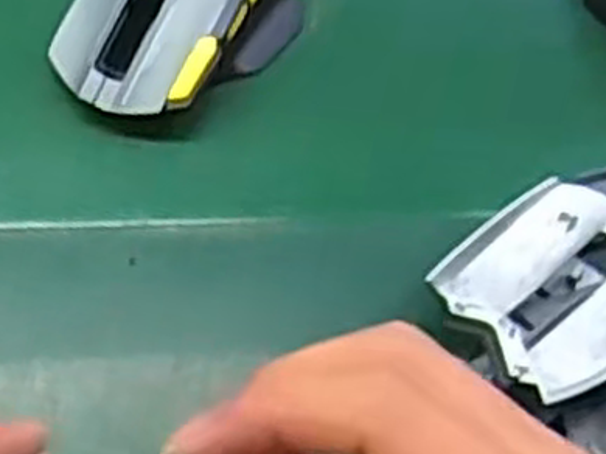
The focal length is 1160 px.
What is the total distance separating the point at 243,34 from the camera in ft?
1.459

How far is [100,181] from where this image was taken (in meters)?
0.430

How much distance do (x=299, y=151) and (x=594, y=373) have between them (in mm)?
135

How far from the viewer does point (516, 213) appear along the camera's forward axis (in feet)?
1.301

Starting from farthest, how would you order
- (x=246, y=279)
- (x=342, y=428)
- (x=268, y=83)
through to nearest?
(x=268, y=83), (x=246, y=279), (x=342, y=428)

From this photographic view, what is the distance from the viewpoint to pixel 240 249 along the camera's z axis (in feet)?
1.345

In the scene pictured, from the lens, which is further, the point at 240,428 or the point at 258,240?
the point at 258,240

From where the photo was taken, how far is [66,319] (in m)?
0.391

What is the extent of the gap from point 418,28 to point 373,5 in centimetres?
2.1

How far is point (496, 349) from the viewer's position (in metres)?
0.366

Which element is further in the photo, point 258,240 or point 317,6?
point 317,6

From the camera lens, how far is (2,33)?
1.474 feet

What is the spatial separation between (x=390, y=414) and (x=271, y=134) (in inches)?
8.92

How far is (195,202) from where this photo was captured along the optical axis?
1.408ft

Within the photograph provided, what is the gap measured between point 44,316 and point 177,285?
0.155 ft

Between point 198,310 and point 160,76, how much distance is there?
3.42 inches

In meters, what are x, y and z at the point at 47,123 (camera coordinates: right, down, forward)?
(-0.097, -0.039, 0.435)

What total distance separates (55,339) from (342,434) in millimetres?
183

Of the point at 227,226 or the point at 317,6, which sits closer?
the point at 227,226

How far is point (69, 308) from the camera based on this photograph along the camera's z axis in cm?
39.3

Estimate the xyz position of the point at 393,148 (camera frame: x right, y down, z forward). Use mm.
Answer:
(33, -29, 435)

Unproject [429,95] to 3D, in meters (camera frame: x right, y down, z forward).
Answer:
(0.047, -0.050, 0.443)

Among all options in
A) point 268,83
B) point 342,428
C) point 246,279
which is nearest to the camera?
point 342,428
